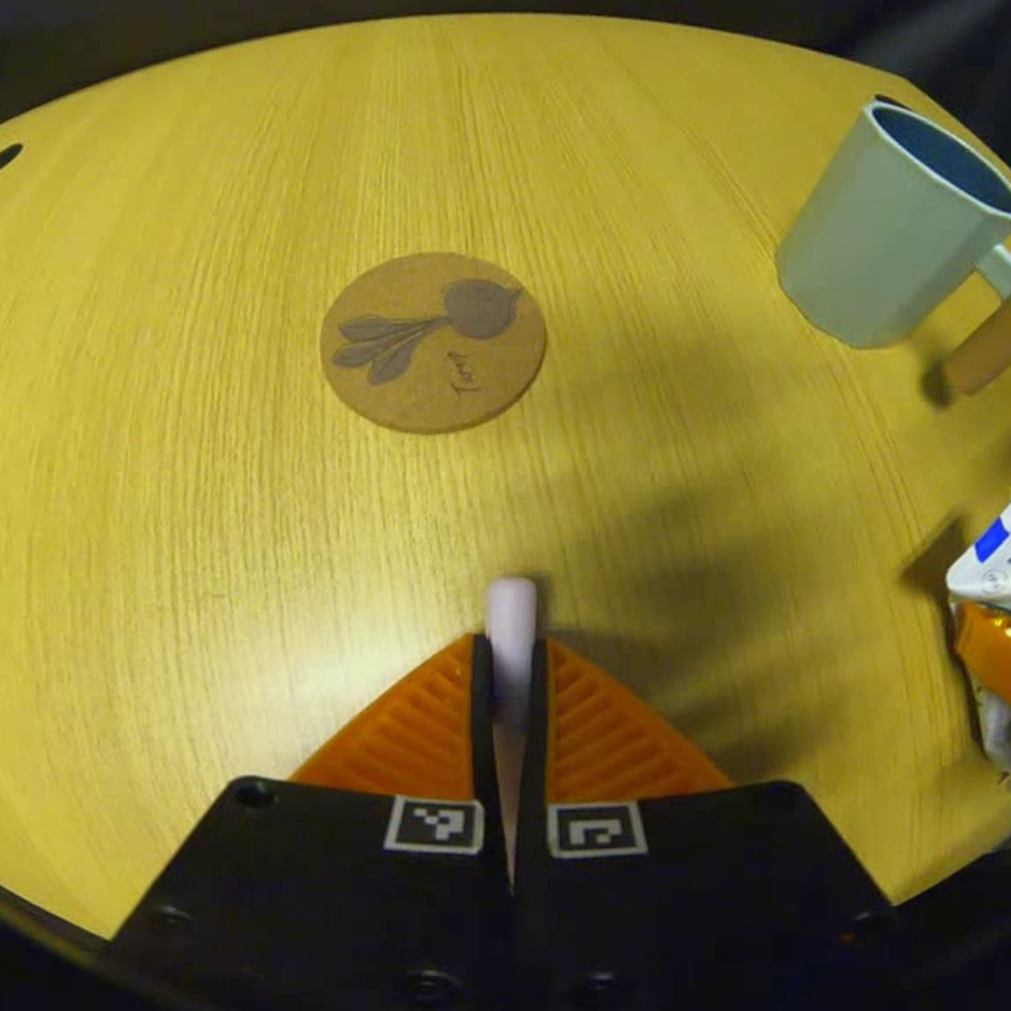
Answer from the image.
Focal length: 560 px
Width across the coaster located at (432, 341), please. Give it in cm. Answer: about 8.9cm
Guess how far the coaster located at (432, 341) is from the lens. Give it in cm. Answer: about 20.9cm
camera to the toothbrush located at (513, 623) distance pls
Give it in cm. Answer: about 14.2cm
